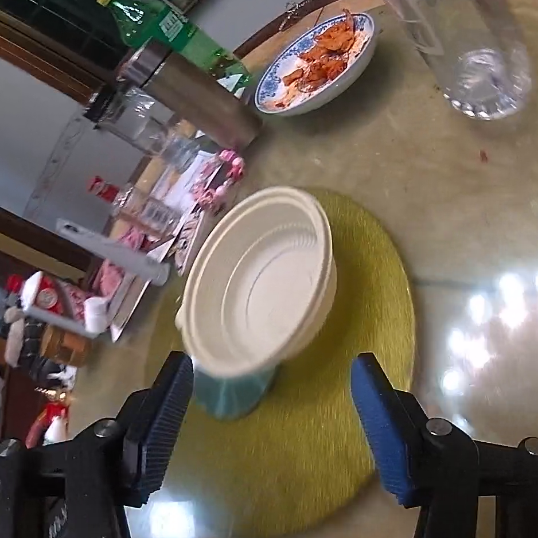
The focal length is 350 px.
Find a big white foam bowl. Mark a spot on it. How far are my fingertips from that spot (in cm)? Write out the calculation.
Where the fingertips would meet: pixel (272, 364), depth ≈ 12.9 cm
Big white foam bowl: pixel (261, 283), depth ≈ 30.5 cm
Forward = object depth - fingertip depth = 30.5 - 12.9 = 17.6 cm
Right of the fingertips ≈ -0.8 cm
Down from the fingertips ≈ -2.3 cm
Total distance = sqrt(forward^2 + right^2 + down^2) = sqrt(17.6^2 + (-0.8)^2 + (-2.3)^2) = 17.8 cm
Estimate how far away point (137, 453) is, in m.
0.073
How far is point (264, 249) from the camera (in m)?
0.306
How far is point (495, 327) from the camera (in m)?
0.183
